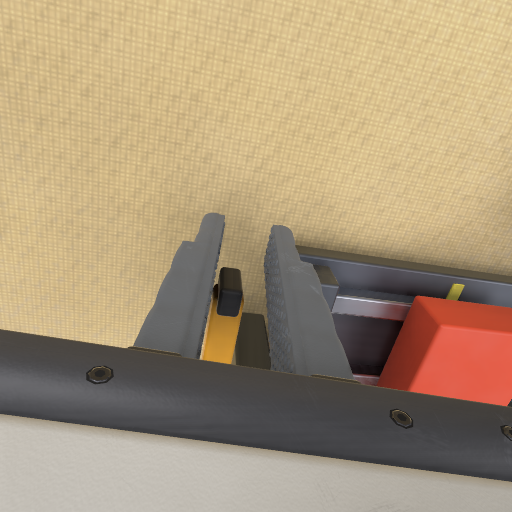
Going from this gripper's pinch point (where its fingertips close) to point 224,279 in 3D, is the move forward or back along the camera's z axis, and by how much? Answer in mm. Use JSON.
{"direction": "back", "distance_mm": 43}

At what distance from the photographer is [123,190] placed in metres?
0.214

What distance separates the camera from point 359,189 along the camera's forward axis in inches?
8.86

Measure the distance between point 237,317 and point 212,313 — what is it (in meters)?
0.011

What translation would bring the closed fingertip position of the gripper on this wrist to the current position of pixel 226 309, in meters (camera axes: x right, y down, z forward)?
(-0.007, 0.032, -0.047)

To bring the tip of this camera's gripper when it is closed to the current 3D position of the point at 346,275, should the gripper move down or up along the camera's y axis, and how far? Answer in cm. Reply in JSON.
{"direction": "down", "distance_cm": 2.1}

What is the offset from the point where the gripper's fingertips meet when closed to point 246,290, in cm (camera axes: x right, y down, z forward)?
(0.0, 3.2, 4.2)

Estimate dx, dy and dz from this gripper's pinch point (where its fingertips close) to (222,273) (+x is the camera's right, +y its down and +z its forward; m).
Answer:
(-0.009, 0.017, -0.038)

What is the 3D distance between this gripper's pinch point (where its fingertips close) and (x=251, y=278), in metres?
0.045

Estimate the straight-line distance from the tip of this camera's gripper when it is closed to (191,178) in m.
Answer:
0.047

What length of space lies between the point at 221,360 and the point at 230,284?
0.042 metres

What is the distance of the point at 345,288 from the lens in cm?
23.4

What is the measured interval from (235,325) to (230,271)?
0.025m

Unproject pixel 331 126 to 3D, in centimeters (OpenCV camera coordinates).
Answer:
(4.2, -7.2, 20.7)

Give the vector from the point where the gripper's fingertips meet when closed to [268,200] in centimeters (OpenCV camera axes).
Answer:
(1.3, -2.4, 1.6)

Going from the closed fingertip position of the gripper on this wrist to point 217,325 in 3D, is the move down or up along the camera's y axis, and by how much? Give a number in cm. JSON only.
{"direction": "down", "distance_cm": 4.1}

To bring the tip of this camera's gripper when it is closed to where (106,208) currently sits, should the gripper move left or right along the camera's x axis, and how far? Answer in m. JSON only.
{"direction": "left", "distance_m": 0.081}

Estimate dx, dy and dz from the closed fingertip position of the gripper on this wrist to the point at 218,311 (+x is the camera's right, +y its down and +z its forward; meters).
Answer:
(-0.010, 0.033, -0.046)

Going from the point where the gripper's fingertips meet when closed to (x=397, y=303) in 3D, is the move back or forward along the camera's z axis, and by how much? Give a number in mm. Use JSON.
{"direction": "forward", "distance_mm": 23}

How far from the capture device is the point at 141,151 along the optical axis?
0.205 meters
